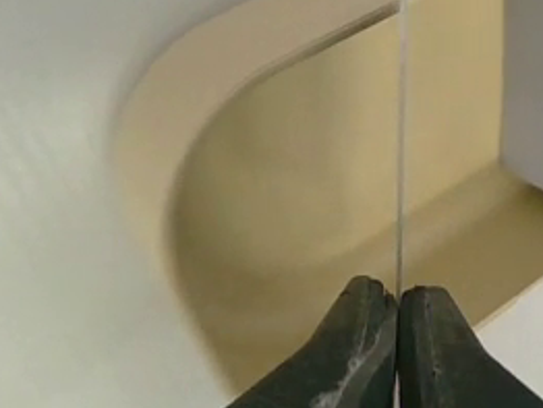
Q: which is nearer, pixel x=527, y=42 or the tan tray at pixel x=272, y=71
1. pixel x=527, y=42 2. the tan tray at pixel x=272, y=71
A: 2. the tan tray at pixel x=272, y=71
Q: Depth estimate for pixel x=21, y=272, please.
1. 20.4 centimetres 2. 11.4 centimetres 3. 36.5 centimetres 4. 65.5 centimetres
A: 1. 20.4 centimetres
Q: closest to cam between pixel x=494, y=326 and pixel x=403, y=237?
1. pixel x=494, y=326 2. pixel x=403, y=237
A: 2. pixel x=403, y=237
